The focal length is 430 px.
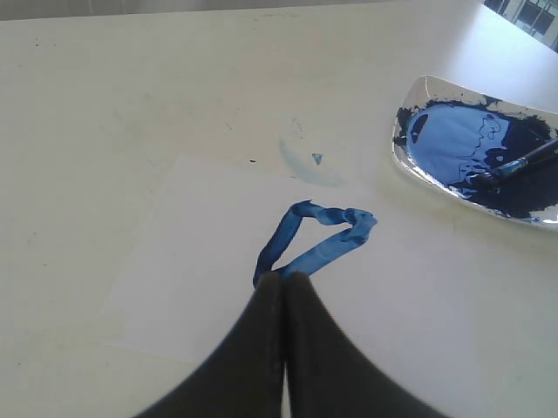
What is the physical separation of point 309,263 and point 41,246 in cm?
22.8

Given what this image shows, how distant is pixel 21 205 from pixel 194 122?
0.20 metres

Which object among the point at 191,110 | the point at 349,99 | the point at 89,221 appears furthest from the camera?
the point at 349,99

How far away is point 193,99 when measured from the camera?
54.5 centimetres

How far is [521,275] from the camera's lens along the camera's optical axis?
40.7cm

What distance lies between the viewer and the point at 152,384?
0.30 metres

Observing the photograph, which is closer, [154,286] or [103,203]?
[154,286]

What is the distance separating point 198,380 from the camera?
68 mm

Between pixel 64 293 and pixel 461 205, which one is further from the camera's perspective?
pixel 461 205

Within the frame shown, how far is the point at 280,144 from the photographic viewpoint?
1.652ft

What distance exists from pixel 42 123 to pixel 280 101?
281 mm

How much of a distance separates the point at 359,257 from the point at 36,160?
33.2 centimetres

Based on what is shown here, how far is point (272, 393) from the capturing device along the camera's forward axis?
0.07 metres

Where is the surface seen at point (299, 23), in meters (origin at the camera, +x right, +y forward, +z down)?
(0.037, 0.744, -0.286)

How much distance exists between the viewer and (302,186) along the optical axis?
456 millimetres

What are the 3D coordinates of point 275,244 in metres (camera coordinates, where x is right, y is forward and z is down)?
(-0.003, 0.396, 0.051)

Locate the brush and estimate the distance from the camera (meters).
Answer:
[514, 166], 0.497 meters

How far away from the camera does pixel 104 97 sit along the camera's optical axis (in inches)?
20.53

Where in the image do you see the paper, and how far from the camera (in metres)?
[201, 262], 0.373 metres

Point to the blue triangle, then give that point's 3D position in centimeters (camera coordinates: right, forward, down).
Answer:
(318, 239), at (3.8, 40.6, 4.8)
